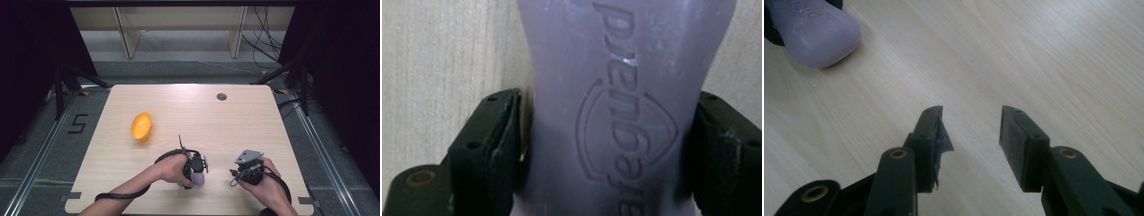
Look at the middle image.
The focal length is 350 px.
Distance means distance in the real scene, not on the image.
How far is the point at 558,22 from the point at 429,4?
0.171 ft

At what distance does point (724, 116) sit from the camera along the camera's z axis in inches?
3.11

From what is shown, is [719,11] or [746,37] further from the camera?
[746,37]

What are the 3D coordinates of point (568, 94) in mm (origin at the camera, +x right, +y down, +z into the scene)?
(-1, -3, 71)

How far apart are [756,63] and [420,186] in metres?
0.10

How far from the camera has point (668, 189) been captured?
76 millimetres

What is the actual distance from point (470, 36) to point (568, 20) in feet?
0.15

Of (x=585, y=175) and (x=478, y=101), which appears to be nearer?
(x=585, y=175)

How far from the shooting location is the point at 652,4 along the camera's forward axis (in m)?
0.06

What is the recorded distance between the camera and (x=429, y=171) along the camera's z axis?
0.07 metres

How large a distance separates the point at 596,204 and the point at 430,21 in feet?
0.23

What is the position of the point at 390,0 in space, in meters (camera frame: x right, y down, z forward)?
(-0.053, -0.031, 0.099)

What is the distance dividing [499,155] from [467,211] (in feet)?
0.04

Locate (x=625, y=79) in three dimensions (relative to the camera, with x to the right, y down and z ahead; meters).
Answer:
(0.010, -0.006, 0.068)

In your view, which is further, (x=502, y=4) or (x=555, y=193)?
(x=502, y=4)

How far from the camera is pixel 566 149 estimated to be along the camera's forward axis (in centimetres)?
7.3

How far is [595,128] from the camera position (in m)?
0.07

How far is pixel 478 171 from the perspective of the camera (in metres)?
0.07

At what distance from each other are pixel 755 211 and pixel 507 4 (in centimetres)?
8.1

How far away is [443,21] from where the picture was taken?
0.10 meters

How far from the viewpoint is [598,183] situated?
2.88 inches
